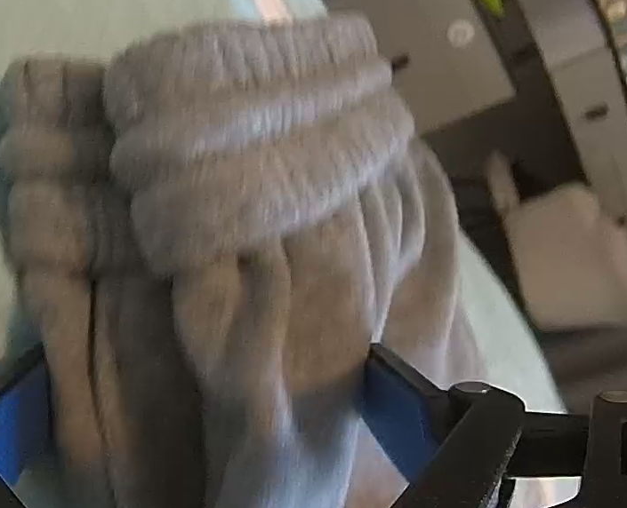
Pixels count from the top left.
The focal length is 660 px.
closer to camera: the spot at [83, 252] or the spot at [483, 96]? Tell me briefly. -> The spot at [83, 252] is closest.
Looking at this photo, would you say the spot at [168, 377] is nearer to the camera than the spot at [451, 6]? -> Yes.
Please tell me whether the spot at [576, 338] or the spot at [501, 327] is farther from the camera. Tell me briefly. -> Probably the spot at [576, 338].
What's the distance to the spot at [168, 1] from the camera position? Report lengths in inches. Tell me briefly. -> Around 8.8 inches.
